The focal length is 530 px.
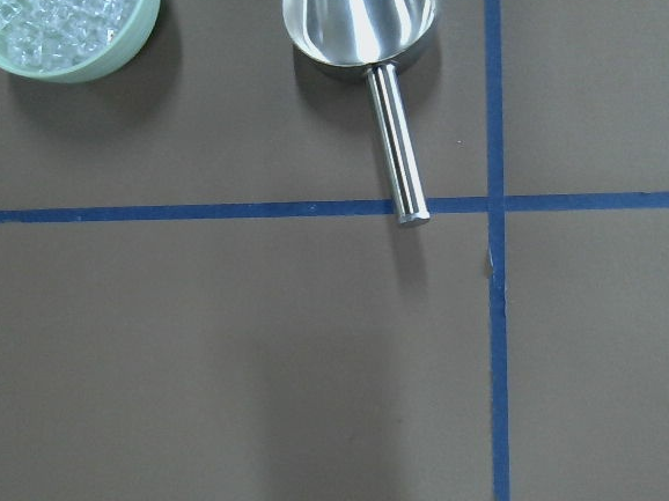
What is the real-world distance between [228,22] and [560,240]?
0.872 feet

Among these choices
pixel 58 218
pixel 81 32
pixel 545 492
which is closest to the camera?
pixel 545 492

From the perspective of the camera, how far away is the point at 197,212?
0.369 metres

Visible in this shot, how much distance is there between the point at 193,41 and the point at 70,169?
0.421 ft

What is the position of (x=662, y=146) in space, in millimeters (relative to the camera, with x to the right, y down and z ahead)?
(200, -64, 329)

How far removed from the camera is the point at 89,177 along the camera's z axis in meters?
0.382

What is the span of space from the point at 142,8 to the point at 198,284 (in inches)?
6.97

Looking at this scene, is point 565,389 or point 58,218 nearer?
point 565,389

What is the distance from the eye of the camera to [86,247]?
0.380 m

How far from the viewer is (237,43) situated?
373mm

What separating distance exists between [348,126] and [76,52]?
0.608 feet

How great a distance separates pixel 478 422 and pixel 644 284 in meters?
0.131

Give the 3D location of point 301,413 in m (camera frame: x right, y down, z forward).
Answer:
(-0.022, 0.108, 0.350)

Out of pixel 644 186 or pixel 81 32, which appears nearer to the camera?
pixel 644 186

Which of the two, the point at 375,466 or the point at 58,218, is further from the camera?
the point at 58,218

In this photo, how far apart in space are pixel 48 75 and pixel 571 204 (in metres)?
0.333

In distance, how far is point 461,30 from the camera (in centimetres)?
35.0

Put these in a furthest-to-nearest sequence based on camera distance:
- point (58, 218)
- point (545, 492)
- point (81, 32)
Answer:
point (58, 218)
point (81, 32)
point (545, 492)

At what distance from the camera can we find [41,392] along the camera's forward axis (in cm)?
37.8

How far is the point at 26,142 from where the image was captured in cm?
39.1

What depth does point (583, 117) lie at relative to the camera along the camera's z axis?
1.104ft

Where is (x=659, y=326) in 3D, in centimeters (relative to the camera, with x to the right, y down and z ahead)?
(19.5, 4.6, 32.3)

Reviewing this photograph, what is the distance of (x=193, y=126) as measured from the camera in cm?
37.3
